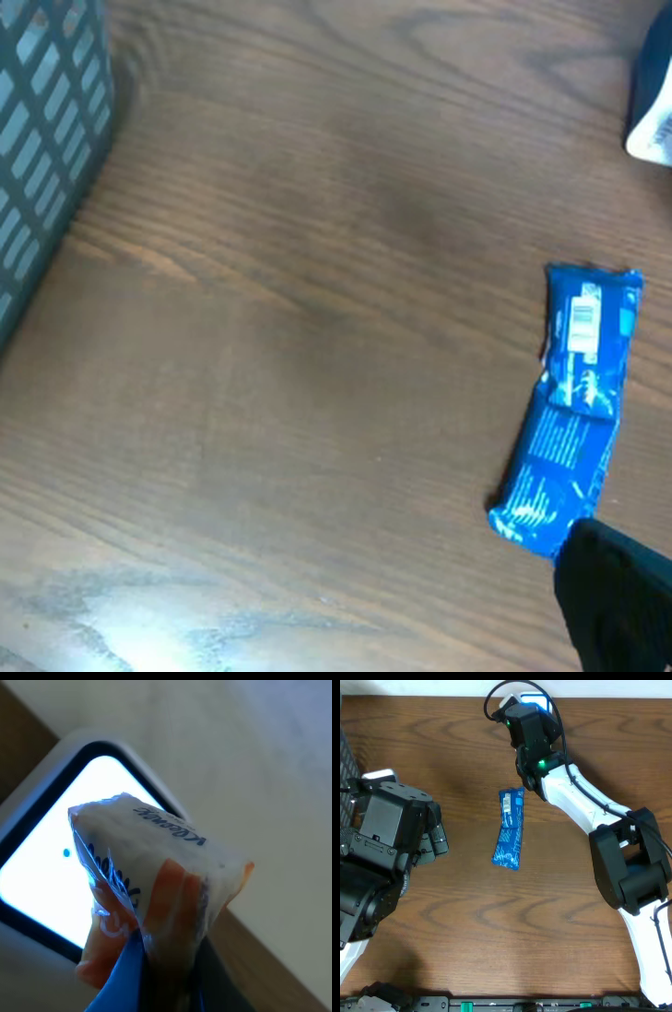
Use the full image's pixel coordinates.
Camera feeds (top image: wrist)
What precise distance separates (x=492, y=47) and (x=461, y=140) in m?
0.090

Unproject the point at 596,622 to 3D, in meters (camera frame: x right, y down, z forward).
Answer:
(0.037, 0.041, 0.090)

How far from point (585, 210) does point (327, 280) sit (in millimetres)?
197

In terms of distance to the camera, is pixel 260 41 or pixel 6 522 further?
pixel 260 41

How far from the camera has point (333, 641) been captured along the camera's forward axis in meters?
0.365

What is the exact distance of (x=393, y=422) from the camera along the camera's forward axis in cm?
40.4

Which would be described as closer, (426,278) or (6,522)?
(6,522)

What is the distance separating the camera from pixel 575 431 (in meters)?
0.391

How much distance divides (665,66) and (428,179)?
0.169 meters

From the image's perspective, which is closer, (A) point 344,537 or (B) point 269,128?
(A) point 344,537

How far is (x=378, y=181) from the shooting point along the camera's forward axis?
45.0cm

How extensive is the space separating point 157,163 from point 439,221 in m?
0.209

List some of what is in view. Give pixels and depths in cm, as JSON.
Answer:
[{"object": "blue wrapper", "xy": [571, 411], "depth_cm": 39.6}, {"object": "table", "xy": [280, 280], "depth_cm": 42.1}]

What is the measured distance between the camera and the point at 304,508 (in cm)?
38.3

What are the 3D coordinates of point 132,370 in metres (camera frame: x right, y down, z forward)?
(-0.137, 0.023, 0.392)

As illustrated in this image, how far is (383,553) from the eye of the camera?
38.2 centimetres

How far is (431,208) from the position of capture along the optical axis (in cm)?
44.9

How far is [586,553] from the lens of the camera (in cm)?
9.3
